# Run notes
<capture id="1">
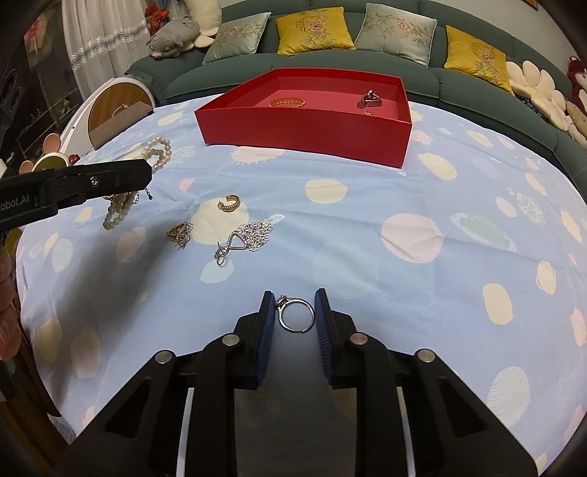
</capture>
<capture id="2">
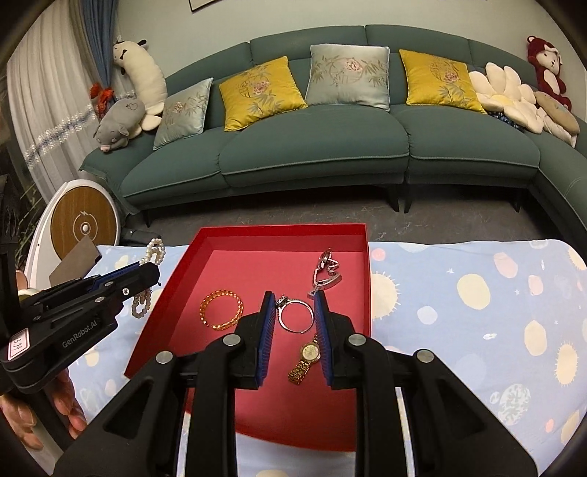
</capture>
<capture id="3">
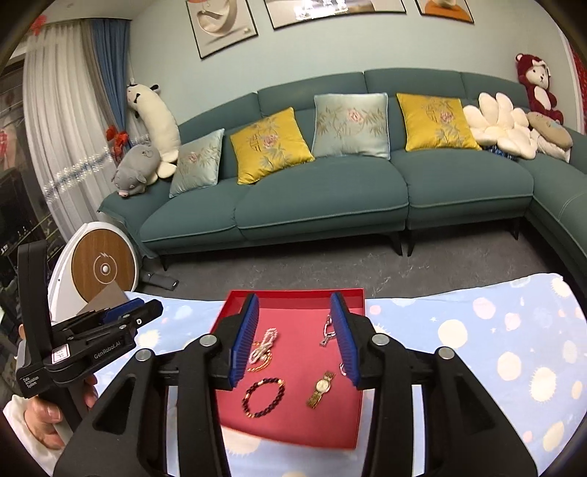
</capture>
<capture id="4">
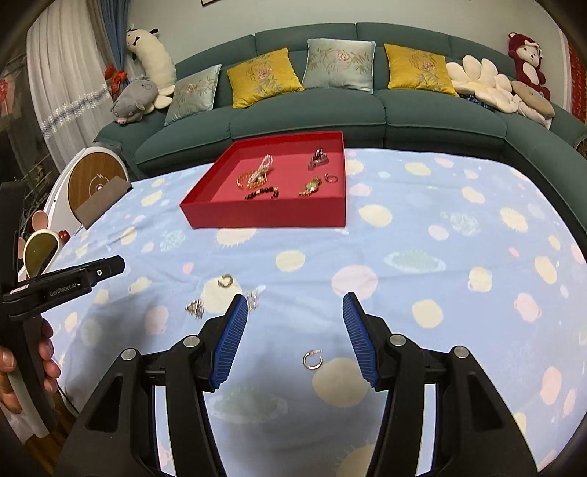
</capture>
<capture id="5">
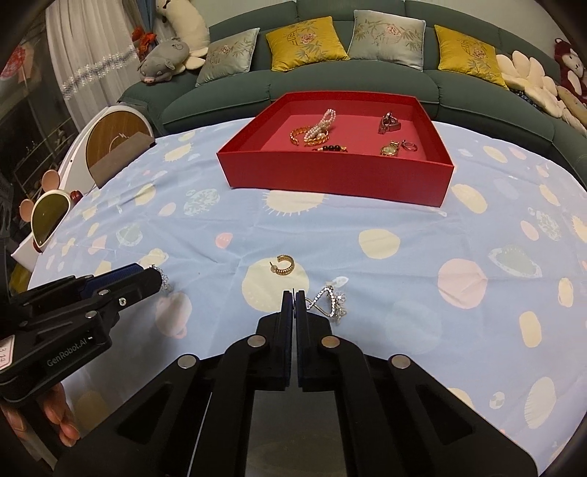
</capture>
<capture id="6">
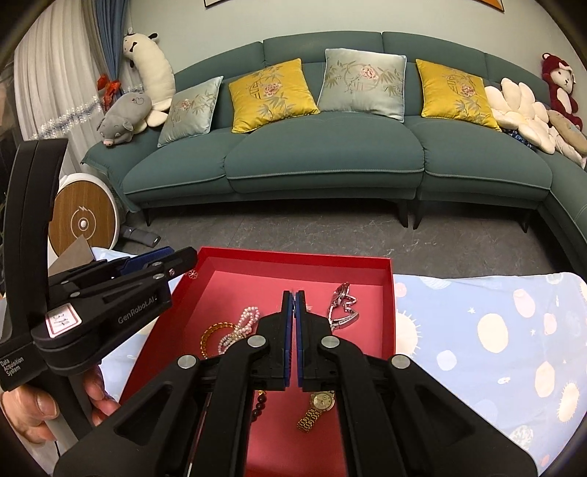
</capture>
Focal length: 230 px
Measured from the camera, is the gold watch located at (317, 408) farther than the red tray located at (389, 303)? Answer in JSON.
{"answer": false}
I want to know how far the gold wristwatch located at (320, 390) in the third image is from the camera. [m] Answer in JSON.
{"answer_m": 0.250}
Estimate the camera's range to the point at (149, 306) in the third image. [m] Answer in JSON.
{"answer_m": 0.181}
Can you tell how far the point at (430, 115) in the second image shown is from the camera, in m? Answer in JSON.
{"answer_m": 0.678}
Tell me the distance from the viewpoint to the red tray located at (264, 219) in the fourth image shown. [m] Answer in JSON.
{"answer_m": 0.299}
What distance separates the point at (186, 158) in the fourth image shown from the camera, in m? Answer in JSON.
{"answer_m": 1.044}
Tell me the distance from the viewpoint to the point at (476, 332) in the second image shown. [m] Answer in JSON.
{"answer_m": 0.171}
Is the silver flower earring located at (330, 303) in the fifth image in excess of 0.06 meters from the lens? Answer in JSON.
{"answer": true}
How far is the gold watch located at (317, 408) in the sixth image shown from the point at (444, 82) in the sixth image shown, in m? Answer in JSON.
{"answer_m": 1.255}
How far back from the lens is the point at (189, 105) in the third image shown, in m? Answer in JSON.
{"answer_m": 1.447}
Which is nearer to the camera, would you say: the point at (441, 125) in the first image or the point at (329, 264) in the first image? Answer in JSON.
{"answer": "point at (329, 264) in the first image"}
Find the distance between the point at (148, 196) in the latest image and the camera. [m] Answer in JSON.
{"answer_m": 0.929}
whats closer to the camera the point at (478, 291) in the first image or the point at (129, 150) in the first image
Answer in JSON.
{"answer": "point at (478, 291) in the first image"}
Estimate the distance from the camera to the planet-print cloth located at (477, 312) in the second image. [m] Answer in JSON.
{"answer_m": 0.186}
